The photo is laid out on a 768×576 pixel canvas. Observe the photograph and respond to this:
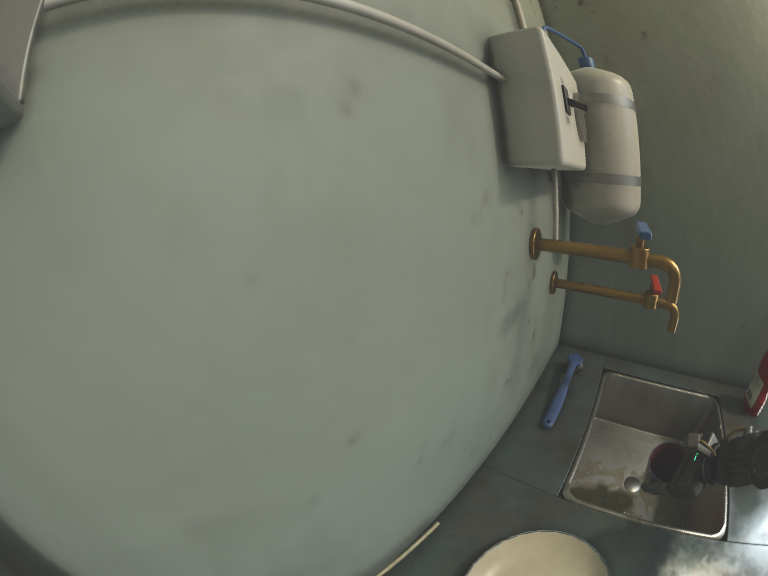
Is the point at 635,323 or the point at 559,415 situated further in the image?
the point at 635,323

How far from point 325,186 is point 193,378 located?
11.1cm

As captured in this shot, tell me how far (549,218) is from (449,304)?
34.4 cm

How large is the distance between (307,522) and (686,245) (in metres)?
0.821

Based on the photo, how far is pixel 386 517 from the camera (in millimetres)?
242

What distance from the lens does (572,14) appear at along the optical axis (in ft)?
1.218

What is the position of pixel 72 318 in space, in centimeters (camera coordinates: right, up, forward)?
(-11.8, -1.2, 6.5)

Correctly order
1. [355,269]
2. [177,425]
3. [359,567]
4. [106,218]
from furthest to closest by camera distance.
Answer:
1. [359,567]
2. [355,269]
3. [177,425]
4. [106,218]

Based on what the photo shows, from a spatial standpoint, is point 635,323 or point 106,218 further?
point 635,323

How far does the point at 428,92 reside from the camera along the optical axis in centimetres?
18.2

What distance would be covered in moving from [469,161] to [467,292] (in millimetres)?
118

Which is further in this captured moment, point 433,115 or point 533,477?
point 533,477

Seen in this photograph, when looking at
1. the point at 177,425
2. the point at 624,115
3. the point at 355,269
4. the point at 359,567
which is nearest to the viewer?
the point at 177,425

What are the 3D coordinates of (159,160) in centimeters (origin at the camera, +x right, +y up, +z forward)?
(-8.7, 4.9, 8.2)

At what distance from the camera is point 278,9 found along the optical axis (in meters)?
0.094

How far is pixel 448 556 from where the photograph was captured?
0.279m

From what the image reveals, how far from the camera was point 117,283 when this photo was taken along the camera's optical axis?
79mm

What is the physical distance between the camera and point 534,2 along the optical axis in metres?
0.381

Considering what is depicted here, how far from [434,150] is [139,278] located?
0.197 meters

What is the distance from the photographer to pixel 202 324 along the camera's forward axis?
107 mm

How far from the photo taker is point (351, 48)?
13.0 cm

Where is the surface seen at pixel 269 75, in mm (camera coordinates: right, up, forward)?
(-53, 99, 104)

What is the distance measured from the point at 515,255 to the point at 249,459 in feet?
1.133
